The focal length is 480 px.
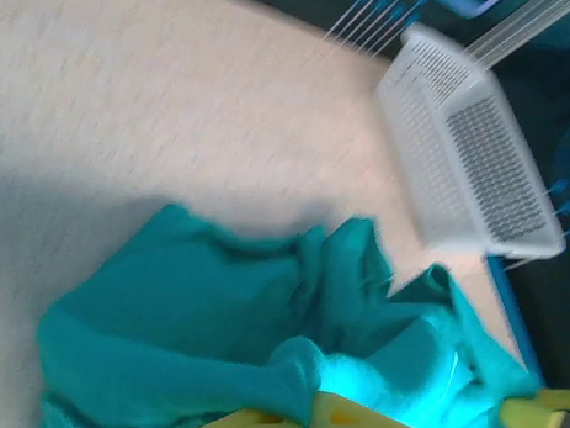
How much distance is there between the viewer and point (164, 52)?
51.8cm

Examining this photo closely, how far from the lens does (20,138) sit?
0.38m

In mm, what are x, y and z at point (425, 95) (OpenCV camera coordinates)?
(187, -157, 642)

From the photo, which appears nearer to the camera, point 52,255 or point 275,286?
point 52,255

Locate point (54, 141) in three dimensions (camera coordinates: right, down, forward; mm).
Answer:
(-187, -59, 398)

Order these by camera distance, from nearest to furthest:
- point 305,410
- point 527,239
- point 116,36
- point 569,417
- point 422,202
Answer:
point 305,410 → point 569,417 → point 116,36 → point 422,202 → point 527,239

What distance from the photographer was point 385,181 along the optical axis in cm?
67.7

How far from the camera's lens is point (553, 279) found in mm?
732

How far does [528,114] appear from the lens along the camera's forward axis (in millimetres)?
789

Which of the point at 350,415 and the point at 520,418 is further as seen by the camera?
the point at 520,418

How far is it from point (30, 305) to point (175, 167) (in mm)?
183

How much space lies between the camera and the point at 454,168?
59.8 cm

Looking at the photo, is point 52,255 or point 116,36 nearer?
point 52,255

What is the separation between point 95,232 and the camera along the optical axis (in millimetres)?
385

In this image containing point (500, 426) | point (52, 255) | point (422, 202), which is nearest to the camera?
point (500, 426)

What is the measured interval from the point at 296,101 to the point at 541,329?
1.726 ft

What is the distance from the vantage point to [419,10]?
742 mm

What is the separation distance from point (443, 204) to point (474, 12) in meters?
0.35

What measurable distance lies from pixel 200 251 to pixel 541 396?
0.925ft

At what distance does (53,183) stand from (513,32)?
0.75 metres

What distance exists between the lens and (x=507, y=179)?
2.574 feet

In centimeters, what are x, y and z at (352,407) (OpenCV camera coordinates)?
(1.2, 3.3, 8.0)

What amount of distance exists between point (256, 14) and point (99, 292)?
0.46 meters
